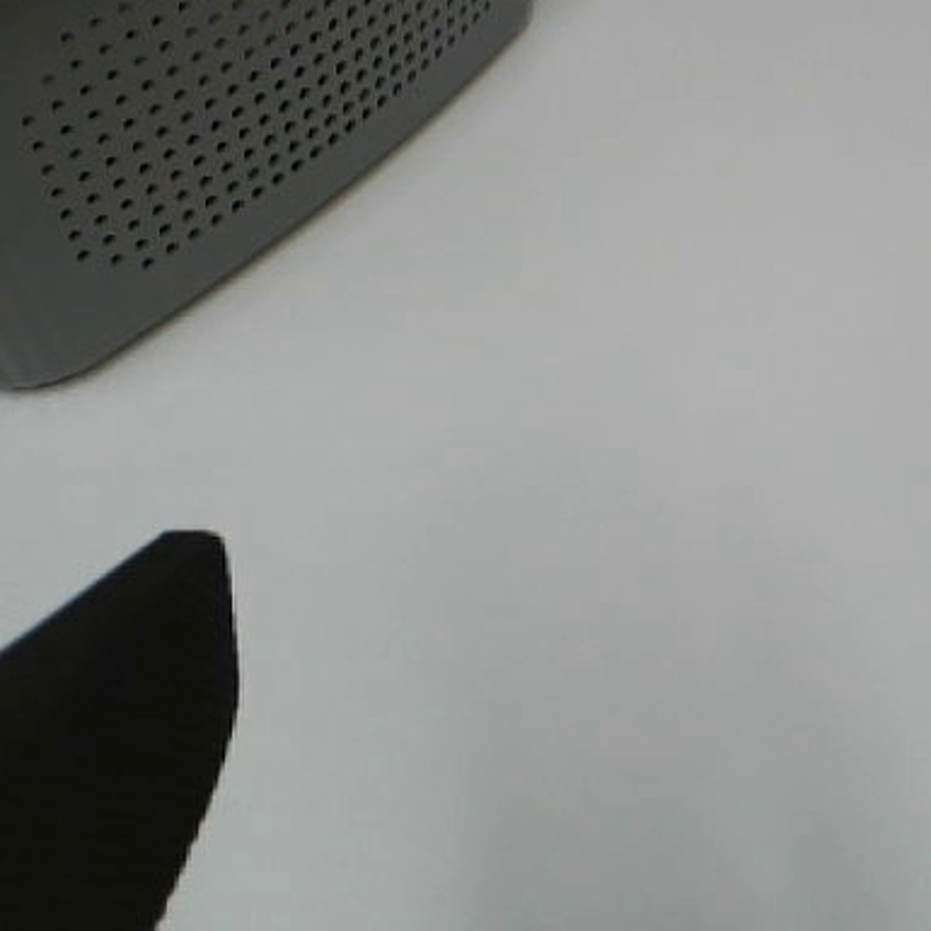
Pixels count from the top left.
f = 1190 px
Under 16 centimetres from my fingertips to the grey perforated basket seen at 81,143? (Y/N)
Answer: N
